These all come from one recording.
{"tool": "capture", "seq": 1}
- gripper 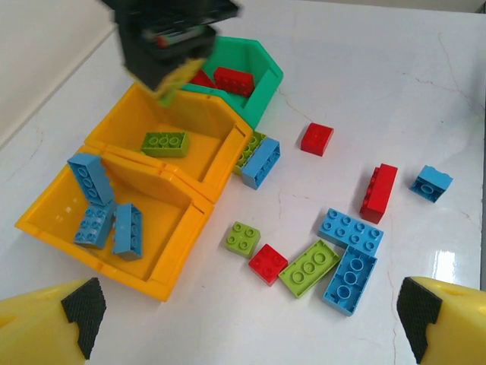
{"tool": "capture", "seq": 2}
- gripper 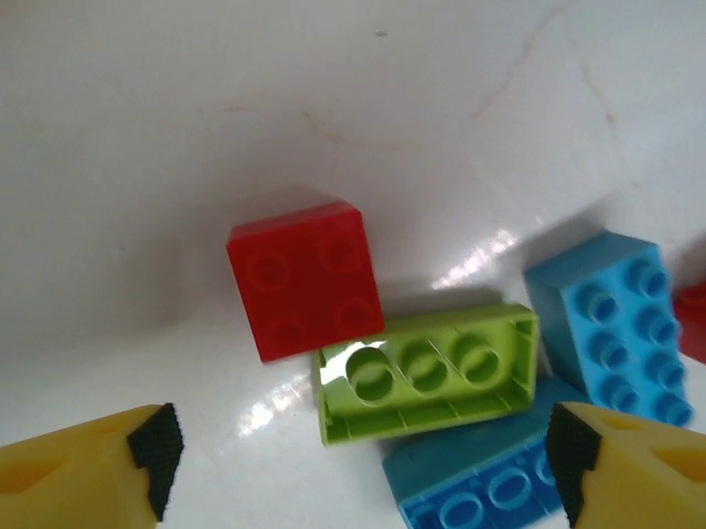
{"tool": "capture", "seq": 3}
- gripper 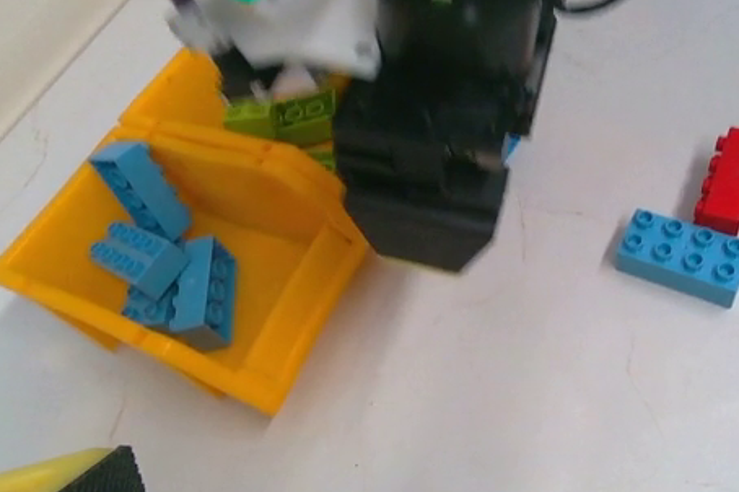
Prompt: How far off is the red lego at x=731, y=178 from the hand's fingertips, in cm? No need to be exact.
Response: about 30 cm

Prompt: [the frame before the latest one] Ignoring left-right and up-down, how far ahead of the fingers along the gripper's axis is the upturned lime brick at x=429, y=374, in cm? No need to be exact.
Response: about 3 cm

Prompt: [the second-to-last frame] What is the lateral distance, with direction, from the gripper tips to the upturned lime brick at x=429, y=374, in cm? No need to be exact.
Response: 2 cm to the right

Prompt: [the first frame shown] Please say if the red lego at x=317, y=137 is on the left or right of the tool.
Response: right

